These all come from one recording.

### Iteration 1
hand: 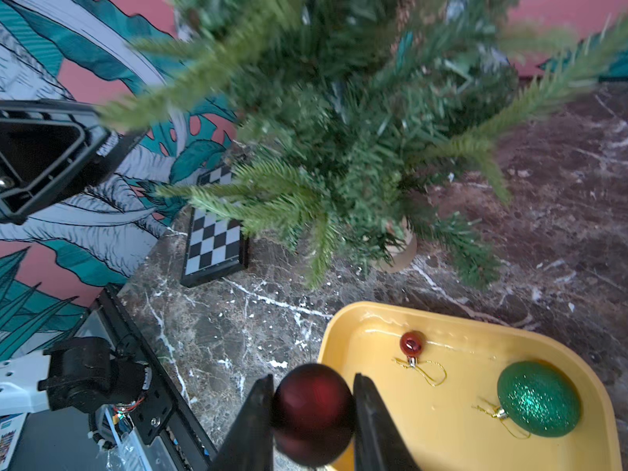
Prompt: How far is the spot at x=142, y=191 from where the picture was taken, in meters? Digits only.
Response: 0.644

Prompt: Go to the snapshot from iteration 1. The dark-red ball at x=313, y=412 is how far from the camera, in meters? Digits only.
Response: 0.072


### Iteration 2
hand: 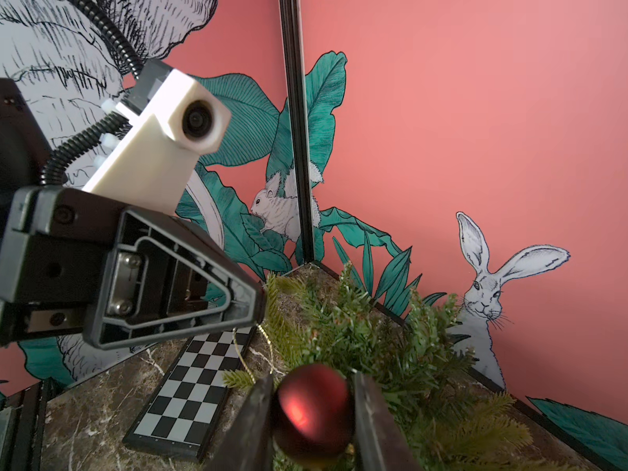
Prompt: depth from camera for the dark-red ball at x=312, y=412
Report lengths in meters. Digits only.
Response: 0.071

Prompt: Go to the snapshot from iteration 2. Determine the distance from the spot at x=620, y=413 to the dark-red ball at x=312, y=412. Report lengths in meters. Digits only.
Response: 0.583

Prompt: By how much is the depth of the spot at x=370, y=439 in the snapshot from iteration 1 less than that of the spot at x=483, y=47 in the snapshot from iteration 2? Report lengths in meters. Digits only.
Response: 0.330

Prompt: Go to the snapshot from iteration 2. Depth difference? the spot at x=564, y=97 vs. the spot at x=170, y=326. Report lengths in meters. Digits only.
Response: 0.225

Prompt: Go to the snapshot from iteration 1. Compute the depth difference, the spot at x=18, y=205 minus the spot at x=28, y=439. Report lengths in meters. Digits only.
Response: -0.354

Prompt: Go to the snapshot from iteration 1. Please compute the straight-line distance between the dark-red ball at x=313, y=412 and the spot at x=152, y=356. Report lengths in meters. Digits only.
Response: 0.537

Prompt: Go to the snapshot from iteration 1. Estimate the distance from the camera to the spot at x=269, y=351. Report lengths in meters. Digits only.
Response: 0.399

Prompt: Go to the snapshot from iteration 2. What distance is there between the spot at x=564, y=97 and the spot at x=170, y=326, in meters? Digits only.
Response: 0.492

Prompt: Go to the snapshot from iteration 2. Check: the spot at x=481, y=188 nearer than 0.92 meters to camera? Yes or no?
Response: Yes

